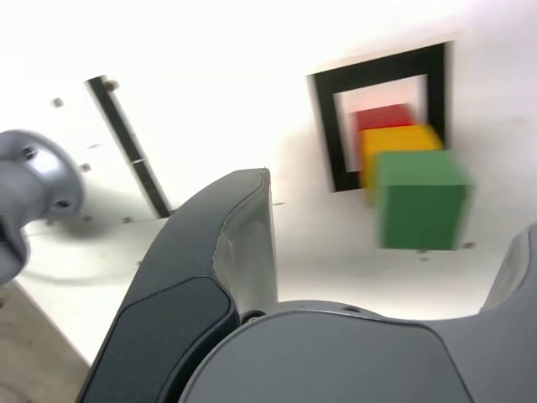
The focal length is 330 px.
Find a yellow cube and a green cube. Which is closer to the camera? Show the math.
Yellow cube: at (416, 138), depth: about 20.1 cm
Green cube: at (424, 186), depth: about 14.5 cm
Depths: 14.5 < 20.1
Closer to the camera: green cube
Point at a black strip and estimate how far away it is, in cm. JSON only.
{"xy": [109, 105], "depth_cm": 29.3}
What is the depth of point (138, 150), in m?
0.314
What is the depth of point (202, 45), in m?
0.252
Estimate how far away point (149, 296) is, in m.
0.072
